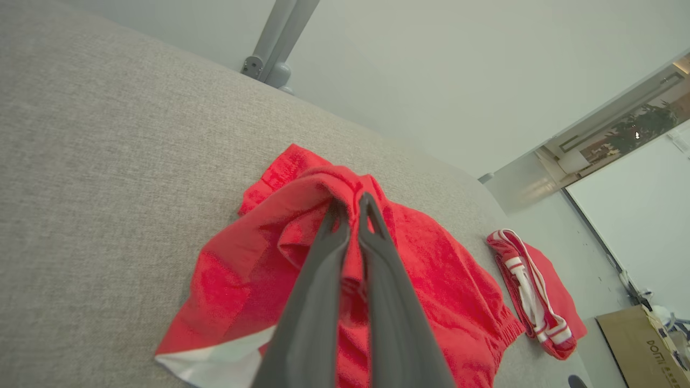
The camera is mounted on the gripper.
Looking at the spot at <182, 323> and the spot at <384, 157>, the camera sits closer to the spot at <182, 323>.
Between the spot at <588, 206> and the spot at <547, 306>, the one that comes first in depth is the spot at <547, 306>.
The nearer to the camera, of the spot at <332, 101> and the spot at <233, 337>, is the spot at <233, 337>.
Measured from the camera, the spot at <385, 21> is 544 millimetres away.
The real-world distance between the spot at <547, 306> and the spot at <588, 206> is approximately 4614 millimetres.
